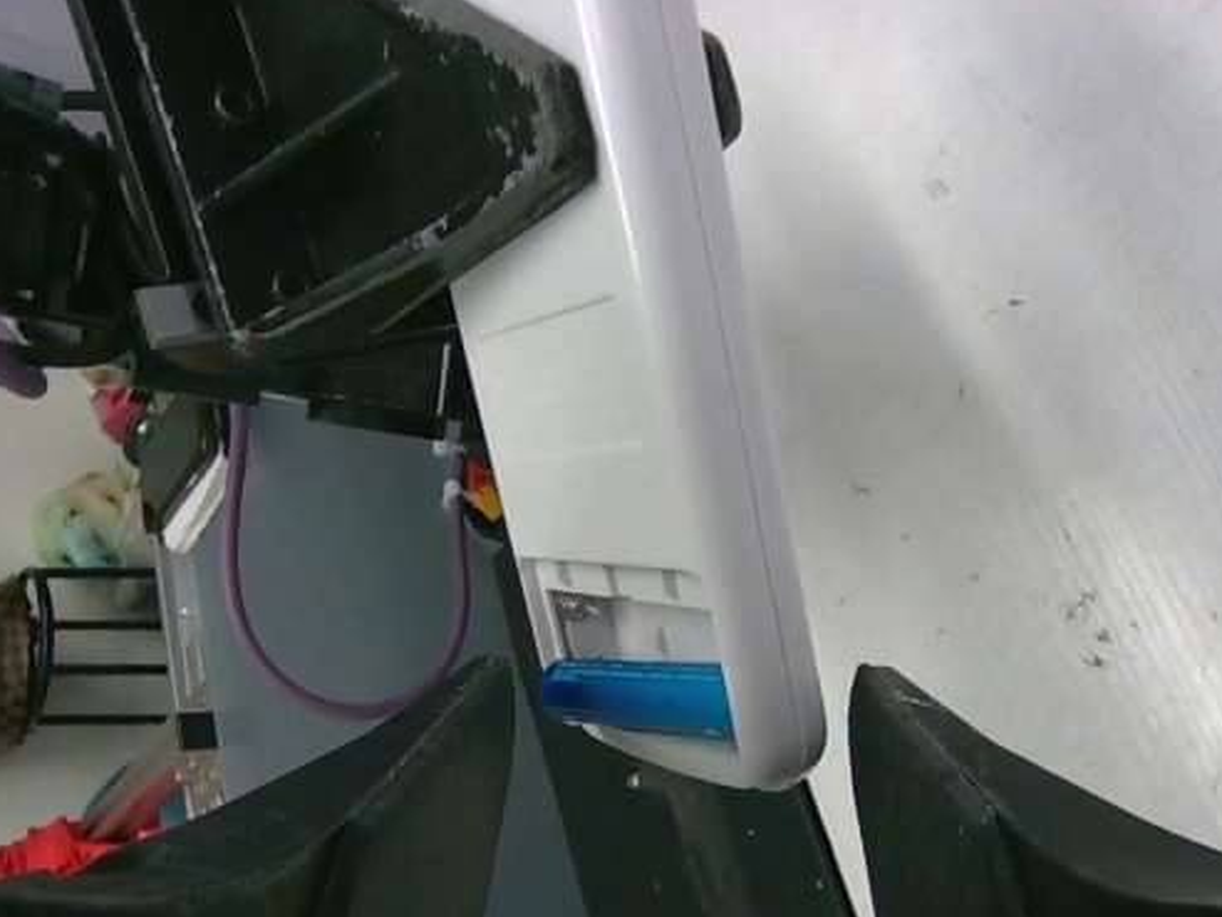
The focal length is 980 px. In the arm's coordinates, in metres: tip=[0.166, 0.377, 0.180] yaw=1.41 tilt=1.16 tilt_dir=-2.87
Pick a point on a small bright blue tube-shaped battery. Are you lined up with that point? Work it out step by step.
Small bright blue tube-shaped battery: at (643, 697)
Where the gripper would land if it went straight down: (677, 687)
Offset right in the image ≈ 0.003 m
Offset up in the image ≈ -0.001 m
Image right, in the arm's axes = (cos(yaw), sin(yaw)) = (cos(1.41), sin(1.41)) = (0.160, 0.987)
Image up, in the arm's axes = (-sin(yaw), cos(yaw)) = (-0.987, 0.160)
Move = offset right * image right + offset up * image up = 0.003 * (0.160, 0.987) + (-0.001) * (-0.987, 0.160) = (0.001, 0.003) m
Target = tip + move = (0.166, 0.377) + (0.001, 0.003) = (0.167, 0.380) m
Distance to move = sqrt(0.001^2 + 0.003^2) = 0.003 m
Lined up (within 0.02 m)? 0.003 < 0.02, so yes
